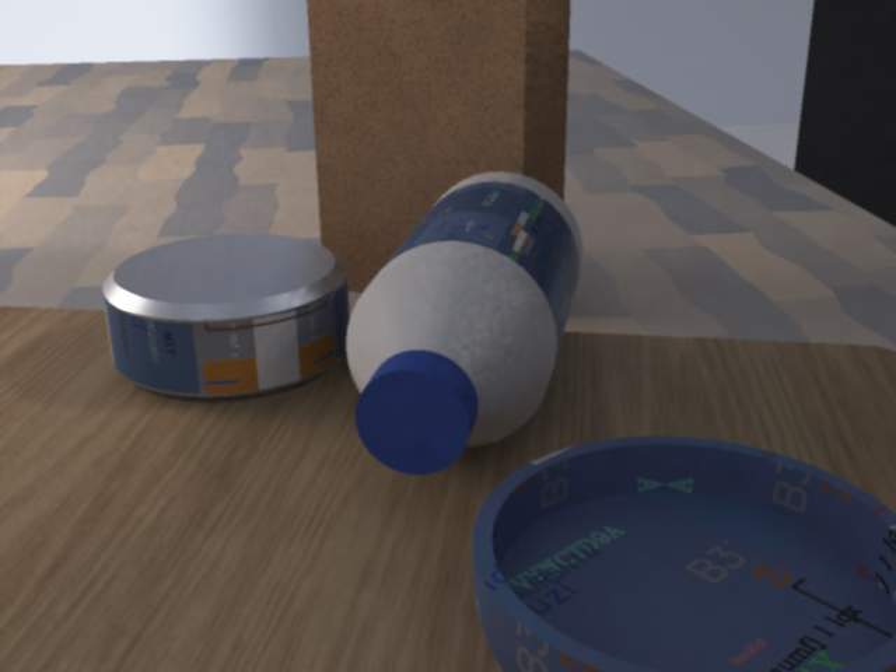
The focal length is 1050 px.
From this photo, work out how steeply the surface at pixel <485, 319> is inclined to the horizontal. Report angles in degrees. 48
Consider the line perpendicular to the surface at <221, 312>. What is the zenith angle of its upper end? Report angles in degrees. 47
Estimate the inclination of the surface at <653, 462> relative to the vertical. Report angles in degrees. 2
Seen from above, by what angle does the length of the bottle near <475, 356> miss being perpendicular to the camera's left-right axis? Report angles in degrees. 12
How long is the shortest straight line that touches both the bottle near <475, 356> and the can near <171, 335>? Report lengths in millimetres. 18
